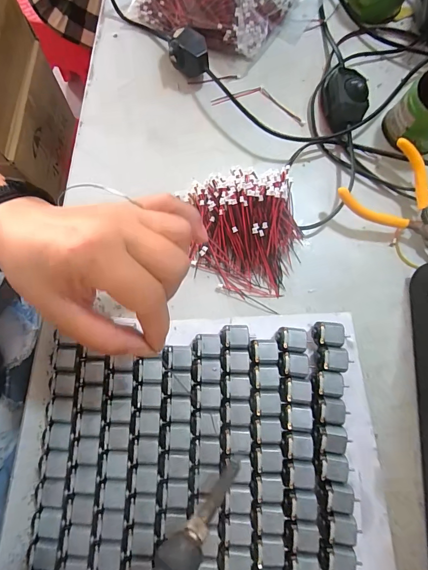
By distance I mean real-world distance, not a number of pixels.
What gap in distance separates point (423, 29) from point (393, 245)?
0.235 metres

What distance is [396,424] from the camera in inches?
11.71

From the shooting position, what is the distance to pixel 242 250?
30.3 centimetres

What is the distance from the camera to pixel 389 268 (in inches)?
12.74

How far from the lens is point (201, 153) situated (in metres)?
0.341

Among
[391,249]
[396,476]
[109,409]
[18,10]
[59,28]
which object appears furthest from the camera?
[59,28]

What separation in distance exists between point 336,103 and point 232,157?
0.349ft

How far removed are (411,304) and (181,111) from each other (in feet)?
0.941

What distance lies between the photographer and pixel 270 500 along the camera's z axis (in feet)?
0.862

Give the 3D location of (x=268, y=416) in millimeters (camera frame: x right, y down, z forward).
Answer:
(40, 101, 275)

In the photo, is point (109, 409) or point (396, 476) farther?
point (396, 476)

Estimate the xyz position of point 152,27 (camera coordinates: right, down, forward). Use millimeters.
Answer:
(-70, -289, 350)

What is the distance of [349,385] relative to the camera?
29.2 centimetres

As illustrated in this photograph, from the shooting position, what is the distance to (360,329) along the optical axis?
0.310m

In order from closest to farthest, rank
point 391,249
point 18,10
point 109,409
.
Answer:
point 109,409 < point 391,249 < point 18,10

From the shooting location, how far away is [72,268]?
15.4cm

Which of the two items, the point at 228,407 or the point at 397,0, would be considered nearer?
the point at 228,407

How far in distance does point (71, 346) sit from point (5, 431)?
0.549 ft

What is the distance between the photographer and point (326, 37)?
1.203ft

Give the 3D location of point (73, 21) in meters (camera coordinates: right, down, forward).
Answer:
(-0.278, -0.521, 0.596)

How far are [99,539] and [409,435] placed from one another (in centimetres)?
25.2

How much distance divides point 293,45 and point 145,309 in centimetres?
35.8

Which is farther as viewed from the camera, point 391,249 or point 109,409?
point 391,249
